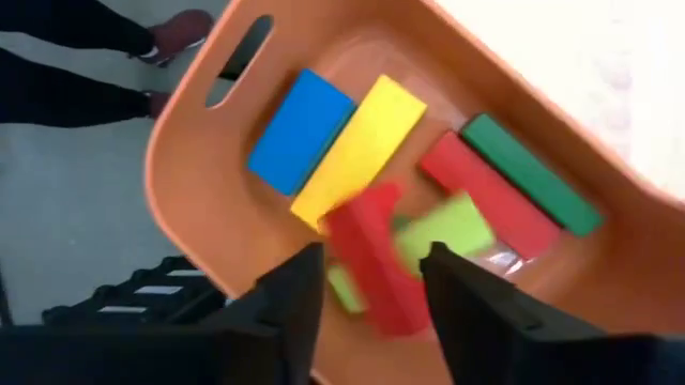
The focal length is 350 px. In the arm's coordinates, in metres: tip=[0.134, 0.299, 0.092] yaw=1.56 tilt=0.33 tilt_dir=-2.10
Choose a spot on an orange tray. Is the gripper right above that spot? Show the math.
Orange tray: at (192, 183)
Going straight down, the gripper lands at: (411, 197)
Gap right in the image ≈ -0.095 m
Gap up in the image ≈ 0.013 m
Image right, in the arm's axes = (cos(yaw), sin(yaw)) = (cos(1.56), sin(1.56)) = (0.011, 1.000)
Image up, in the arm's axes = (-sin(yaw), cos(yaw)) = (-1.000, 0.011)
Move = gap right × image right + gap up × image up = -0.095 × (0.011, 1.000) + 0.013 × (-1.000, 0.011) = (-0.014, -0.095) m
Target = tip + move = (0.134, 0.299) + (-0.014, -0.095) = (0.120, 0.204) m
Length of the move = √((-0.014)² + (-0.095)²) = 0.096 m
Lined up (within 0.02 m)? 0.096 ≥ 0.02, so no
